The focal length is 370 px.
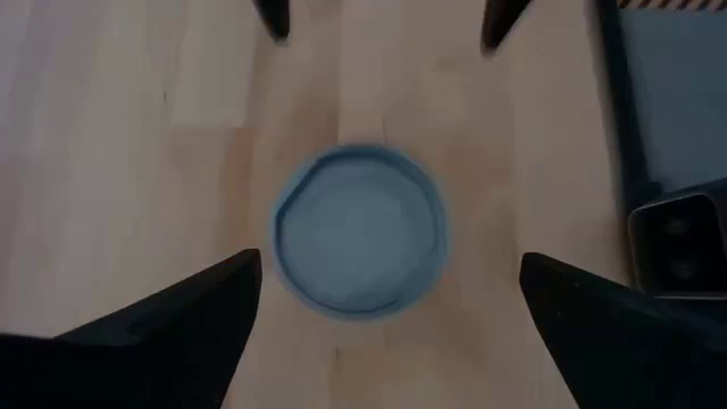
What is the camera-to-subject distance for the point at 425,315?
181 mm

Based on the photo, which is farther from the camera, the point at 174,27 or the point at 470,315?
the point at 174,27

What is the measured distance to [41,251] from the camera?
186 millimetres

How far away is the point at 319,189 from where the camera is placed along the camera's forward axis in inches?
5.70

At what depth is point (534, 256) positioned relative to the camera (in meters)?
0.103

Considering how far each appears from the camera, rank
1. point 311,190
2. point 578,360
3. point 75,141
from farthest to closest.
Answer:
point 75,141, point 311,190, point 578,360

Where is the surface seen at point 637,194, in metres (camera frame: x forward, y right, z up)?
(0.195, 0.145, 0.007)

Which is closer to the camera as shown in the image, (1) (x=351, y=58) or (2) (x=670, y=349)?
(2) (x=670, y=349)

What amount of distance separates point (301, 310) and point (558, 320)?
122 mm

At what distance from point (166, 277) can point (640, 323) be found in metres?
0.191

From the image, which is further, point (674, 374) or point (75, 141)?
point (75, 141)

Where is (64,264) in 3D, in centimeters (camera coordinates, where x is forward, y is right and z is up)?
(18.4, -15.3, -2.8)

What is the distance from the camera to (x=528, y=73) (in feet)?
0.691

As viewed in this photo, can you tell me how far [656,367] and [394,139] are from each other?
155 millimetres

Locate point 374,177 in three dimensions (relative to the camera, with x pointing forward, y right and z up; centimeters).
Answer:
(14.5, 0.3, 1.2)

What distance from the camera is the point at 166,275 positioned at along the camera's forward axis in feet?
0.602

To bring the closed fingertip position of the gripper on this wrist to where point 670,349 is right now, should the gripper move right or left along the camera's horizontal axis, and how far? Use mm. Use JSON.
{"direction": "right", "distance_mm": 41}

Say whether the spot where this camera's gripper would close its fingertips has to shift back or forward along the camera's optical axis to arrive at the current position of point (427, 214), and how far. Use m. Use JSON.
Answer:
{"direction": "forward", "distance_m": 0.031}

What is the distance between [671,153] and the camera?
0.200 metres

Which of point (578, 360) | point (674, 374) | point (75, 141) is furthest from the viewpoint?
point (75, 141)

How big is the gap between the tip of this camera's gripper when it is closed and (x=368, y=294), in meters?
0.029

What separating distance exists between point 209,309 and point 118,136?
17.3 cm

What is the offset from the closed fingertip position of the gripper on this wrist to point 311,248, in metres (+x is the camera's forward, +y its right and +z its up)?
(0.029, -0.031, 0.004)

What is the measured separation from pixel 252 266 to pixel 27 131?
0.197 meters

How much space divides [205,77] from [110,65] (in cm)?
5.6

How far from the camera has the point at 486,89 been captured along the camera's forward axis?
208 millimetres

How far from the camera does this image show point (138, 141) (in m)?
0.199
